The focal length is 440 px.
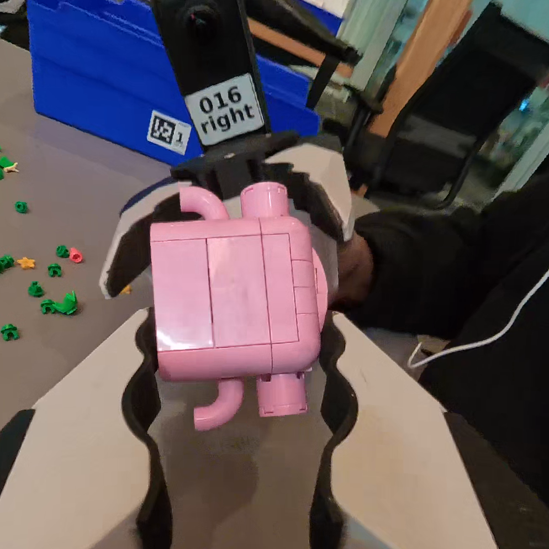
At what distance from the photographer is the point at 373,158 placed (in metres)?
1.932

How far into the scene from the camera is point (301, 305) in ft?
0.417

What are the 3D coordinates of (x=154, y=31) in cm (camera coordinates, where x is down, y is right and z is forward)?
(-29.4, -15.3, 61.5)

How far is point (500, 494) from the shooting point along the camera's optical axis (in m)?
0.071

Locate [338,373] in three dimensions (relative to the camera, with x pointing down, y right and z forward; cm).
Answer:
(2.4, 1.5, 10.2)

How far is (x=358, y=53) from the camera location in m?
1.643

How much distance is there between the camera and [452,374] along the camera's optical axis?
0.975 ft

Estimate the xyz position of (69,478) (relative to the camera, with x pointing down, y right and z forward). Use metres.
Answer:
(0.035, -0.035, 0.069)

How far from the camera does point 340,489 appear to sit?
0.070m

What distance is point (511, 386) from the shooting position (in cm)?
25.8

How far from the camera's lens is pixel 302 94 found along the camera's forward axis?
64.8 centimetres

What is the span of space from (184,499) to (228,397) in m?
0.086

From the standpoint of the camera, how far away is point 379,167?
1.832 meters
